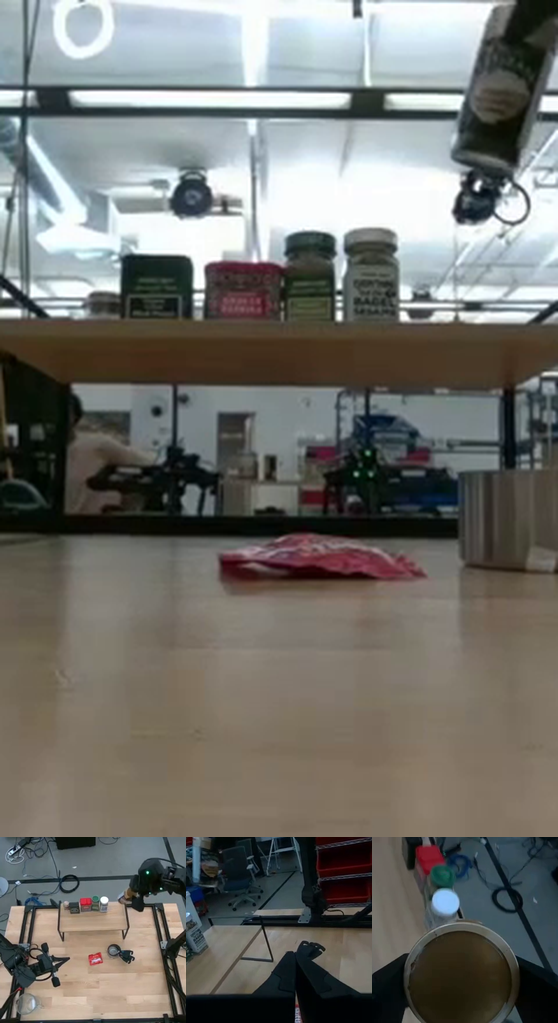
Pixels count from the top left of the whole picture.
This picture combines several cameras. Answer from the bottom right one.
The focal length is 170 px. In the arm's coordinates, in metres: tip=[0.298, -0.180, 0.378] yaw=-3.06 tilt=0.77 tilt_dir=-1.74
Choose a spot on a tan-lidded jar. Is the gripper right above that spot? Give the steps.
Tan-lidded jar: at (461, 972)
Where the gripper would land: (458, 959)
Error right in the picture ≈ -0.006 m
Error up in the picture ≈ -0.012 m
Picture right, in the arm's axes = (cos(yaw), sin(yaw)) = (cos(-3.06), sin(-3.06)) = (-0.997, -0.082)
Picture up, in the arm's axes = (-sin(yaw), cos(yaw)) = (0.082, -0.997)
Move = error right × picture right + error up × picture up = -0.006 × (-0.997, -0.082) + (-0.012) × (0.082, -0.997) = (0.005, 0.012) m
New position = tip + move = (0.298, -0.180) + (0.005, 0.012) = (0.303, -0.168) m
Length of the move = √(0.005² + 0.012²) = 0.013 m
Lined up (within 0.02 m)? 0.013 < 0.02, so yes
